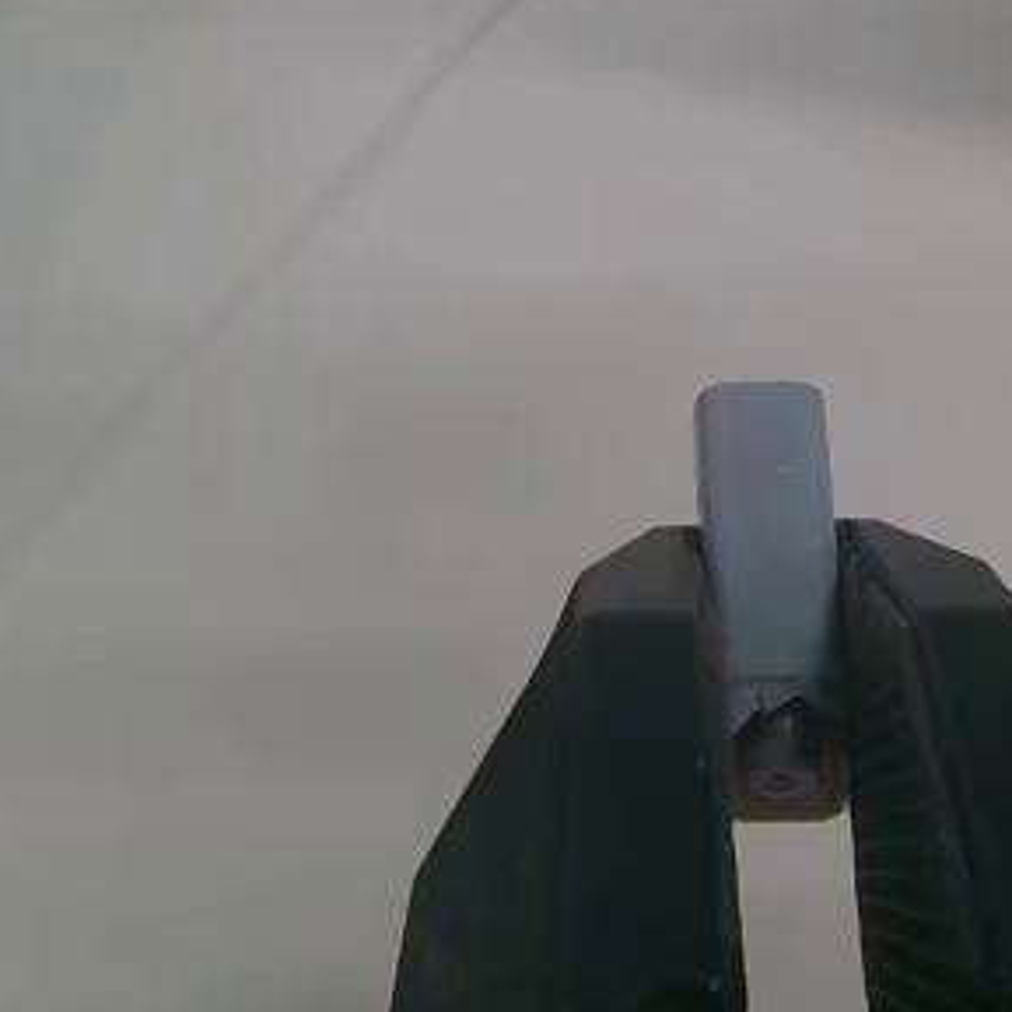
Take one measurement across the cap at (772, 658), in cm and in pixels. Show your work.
Physical size ≈ 3.0 cm
Edges: (761, 381), (780, 822)
Apparent size = √((780 − 761)² + (822 − 381)²) = 441 px
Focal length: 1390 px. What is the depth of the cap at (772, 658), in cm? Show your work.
Distance from the camera = focal length × physical size ÷ apparent size = 1390 × 3.0 ÷ 441 = 9.5 cm
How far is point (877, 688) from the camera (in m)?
0.080
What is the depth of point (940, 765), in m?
0.068
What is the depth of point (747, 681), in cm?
8.9
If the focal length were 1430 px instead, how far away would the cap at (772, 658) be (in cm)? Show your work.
Distance from the camera = focal length × physical size ÷ apparent size = 1430 × 3.0 ÷ 441 = 9.7 cm
